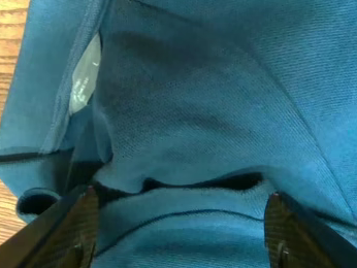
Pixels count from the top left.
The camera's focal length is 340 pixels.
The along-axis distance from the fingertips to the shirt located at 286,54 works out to 7.0 cm.
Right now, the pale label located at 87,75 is 10.7 cm from the gripper tips.
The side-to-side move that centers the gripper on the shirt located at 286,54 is 4.6 cm right.
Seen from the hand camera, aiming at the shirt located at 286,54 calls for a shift up.
